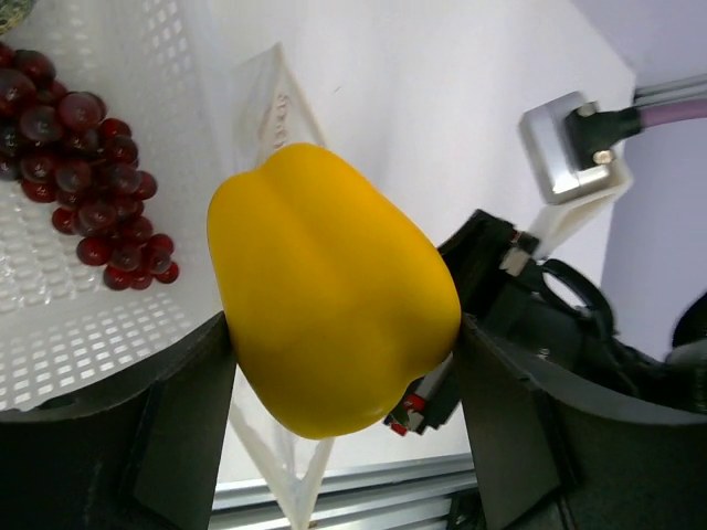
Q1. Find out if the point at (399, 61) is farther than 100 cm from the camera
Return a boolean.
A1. False

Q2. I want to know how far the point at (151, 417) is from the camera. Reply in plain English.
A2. The depth is 8.0 cm.

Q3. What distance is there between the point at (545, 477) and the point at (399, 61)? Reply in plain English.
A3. 47.6 cm or so.

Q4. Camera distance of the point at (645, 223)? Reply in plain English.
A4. Roughly 83.1 cm.

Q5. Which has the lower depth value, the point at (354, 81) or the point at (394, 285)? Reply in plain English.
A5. Looks like the point at (394, 285).

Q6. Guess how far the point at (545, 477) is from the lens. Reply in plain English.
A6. Depth: 7.9 cm.

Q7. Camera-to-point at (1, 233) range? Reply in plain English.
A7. Roughly 28.2 cm.

